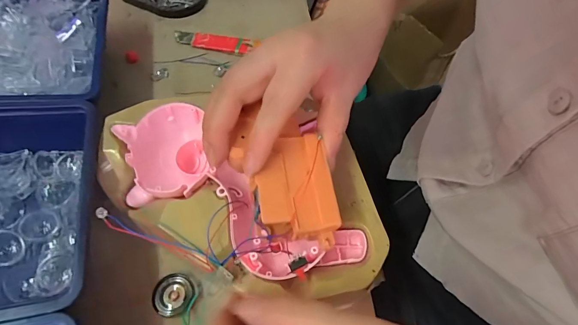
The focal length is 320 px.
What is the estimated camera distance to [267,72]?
0.188m

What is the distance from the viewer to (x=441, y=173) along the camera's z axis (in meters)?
0.238

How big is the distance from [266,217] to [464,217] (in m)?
0.147

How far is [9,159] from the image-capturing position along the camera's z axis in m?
0.243

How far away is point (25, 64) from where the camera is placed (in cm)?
25.9

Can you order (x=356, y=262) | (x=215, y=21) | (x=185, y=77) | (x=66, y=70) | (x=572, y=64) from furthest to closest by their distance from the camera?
(x=215, y=21), (x=185, y=77), (x=66, y=70), (x=356, y=262), (x=572, y=64)

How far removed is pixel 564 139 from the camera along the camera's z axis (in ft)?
0.504

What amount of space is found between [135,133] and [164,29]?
0.601 ft

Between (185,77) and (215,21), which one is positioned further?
(215,21)

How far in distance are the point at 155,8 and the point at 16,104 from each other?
0.203 meters

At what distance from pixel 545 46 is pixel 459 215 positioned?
0.385 ft

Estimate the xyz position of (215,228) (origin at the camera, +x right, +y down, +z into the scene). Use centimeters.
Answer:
(-4.5, 4.1, 19.8)

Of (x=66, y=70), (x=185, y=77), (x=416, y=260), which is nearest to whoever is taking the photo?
(x=66, y=70)

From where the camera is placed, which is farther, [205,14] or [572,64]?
[205,14]

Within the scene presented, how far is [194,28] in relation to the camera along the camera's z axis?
1.202ft

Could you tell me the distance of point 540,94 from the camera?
16.3 centimetres

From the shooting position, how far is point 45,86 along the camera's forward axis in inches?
10.12

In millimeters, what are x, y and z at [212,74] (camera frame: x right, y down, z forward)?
(-80, -91, 335)

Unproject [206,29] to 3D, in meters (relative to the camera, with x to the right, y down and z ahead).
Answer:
(-0.094, -0.151, 0.367)

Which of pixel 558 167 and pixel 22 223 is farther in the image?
pixel 22 223

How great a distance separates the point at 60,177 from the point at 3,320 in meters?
0.116

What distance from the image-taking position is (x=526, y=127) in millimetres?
170

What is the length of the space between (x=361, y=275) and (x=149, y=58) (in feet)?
0.964
